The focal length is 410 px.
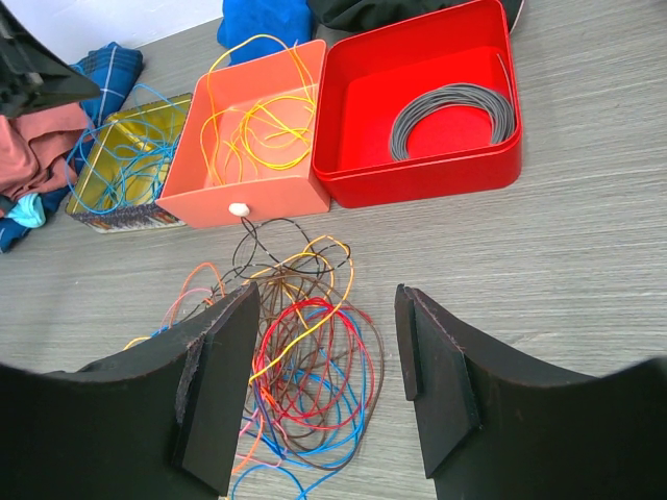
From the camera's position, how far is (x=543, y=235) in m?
0.335

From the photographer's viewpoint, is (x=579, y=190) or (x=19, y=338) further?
(x=19, y=338)

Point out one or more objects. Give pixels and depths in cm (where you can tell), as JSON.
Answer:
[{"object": "grey coiled ring", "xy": [453, 121]}, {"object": "red tray", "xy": [417, 176], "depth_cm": 36.0}]

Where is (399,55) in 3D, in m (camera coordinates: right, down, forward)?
(0.073, -0.219, 0.459)

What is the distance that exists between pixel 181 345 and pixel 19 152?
0.689 meters

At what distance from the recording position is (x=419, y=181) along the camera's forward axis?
36.6cm

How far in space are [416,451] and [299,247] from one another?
0.218 meters

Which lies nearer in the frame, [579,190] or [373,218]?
[579,190]

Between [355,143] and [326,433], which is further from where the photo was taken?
[355,143]

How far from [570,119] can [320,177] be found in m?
0.235

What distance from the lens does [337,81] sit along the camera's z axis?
46.7 centimetres

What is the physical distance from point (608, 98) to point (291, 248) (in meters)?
0.328

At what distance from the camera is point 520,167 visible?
35.8 cm

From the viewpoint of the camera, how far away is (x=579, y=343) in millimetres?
293

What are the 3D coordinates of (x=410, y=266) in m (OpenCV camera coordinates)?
(0.068, 0.015, 0.369)

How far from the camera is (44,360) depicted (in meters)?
0.501

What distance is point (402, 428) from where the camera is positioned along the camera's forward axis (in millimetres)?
314

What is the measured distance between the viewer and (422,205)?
1.279ft
